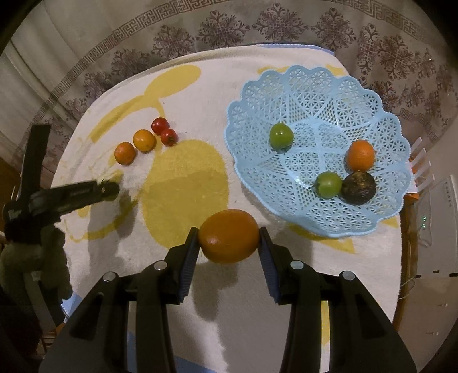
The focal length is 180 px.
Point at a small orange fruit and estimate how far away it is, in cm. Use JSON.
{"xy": [228, 237], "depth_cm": 10.1}
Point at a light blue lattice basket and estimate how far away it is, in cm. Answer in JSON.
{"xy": [328, 112], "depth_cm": 19.9}
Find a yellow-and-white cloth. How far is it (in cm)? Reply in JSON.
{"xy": [228, 326], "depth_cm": 14.7}
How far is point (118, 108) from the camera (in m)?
0.354
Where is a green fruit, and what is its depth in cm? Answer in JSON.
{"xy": [328, 185], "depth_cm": 15.4}
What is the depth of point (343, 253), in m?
0.145
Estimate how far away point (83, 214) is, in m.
0.264
